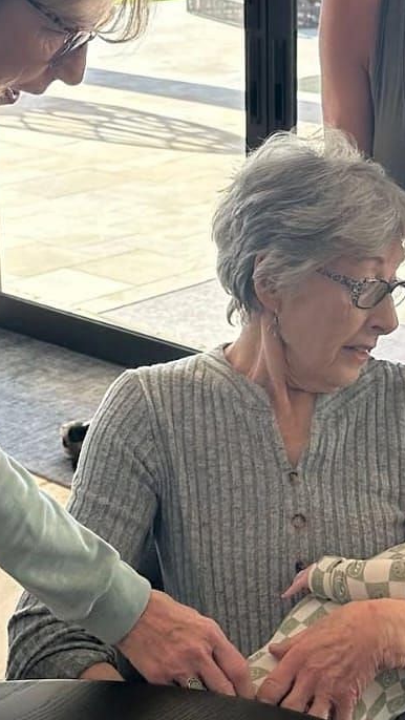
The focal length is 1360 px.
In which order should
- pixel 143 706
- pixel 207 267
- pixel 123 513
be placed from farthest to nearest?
pixel 207 267 → pixel 123 513 → pixel 143 706

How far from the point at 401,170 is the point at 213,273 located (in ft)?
4.31

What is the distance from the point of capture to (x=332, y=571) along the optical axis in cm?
140

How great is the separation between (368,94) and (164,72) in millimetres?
1190

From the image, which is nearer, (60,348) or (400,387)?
(400,387)

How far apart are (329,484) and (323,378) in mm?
117

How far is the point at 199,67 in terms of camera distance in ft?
10.2

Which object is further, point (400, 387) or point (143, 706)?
point (400, 387)

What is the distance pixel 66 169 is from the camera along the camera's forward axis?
3550mm

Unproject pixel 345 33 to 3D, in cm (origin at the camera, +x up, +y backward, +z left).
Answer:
(52, -215, -23)

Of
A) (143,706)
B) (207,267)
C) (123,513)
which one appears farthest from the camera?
(207,267)

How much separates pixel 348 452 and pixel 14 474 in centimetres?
43

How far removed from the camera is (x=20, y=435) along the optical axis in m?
3.32

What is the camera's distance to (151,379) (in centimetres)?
149

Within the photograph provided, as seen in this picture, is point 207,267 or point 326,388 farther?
point 207,267

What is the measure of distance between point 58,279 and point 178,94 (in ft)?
2.44

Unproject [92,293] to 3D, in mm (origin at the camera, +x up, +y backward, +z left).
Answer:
(180, -3651, 293)

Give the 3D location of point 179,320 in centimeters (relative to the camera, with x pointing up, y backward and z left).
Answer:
(10, -346, 6)

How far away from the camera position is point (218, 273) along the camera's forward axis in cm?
155

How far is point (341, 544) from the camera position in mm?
1452

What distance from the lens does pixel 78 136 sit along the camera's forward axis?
3.49 meters

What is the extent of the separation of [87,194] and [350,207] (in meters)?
2.13

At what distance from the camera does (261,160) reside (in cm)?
152
